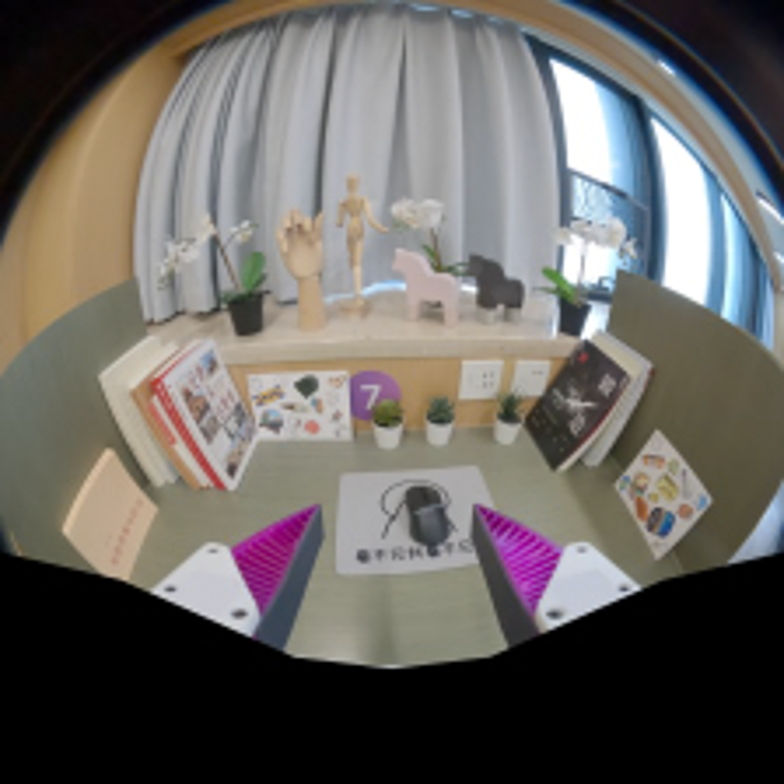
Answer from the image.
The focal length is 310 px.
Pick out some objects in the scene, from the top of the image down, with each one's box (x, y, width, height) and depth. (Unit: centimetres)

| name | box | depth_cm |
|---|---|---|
| wooden mannequin figure | [336, 175, 52, 140] | 56.0 |
| wooden hand model | [276, 210, 50, 119] | 50.4 |
| white potted orchid | [158, 214, 108, 122] | 54.0 |
| white potted orchid | [542, 217, 95, 119] | 56.6 |
| pink horse figurine | [392, 248, 66, 78] | 58.2 |
| black horse figurine | [469, 256, 56, 56] | 58.7 |
| book | [581, 329, 73, 137] | 43.8 |
| book | [525, 340, 105, 132] | 50.6 |
| book | [150, 340, 106, 150] | 43.8 |
| book | [130, 350, 80, 140] | 38.7 |
| sticker sheet | [248, 371, 106, 70] | 59.1 |
| small potted plant | [494, 388, 31, 56] | 57.8 |
| small potted plant | [427, 396, 28, 48] | 58.0 |
| small potted plant | [371, 399, 31, 49] | 57.8 |
| gray mouse pad | [336, 466, 158, 108] | 42.1 |
| black computer mouse | [406, 486, 49, 60] | 40.5 |

